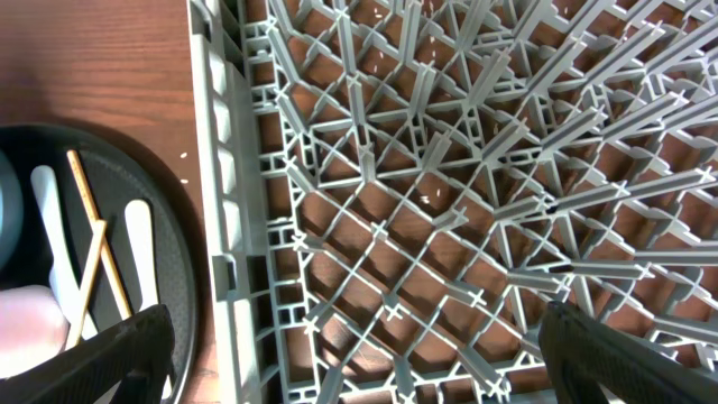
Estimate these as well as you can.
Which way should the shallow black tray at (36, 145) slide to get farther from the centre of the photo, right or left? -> Left
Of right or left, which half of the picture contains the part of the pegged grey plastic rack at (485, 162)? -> Right
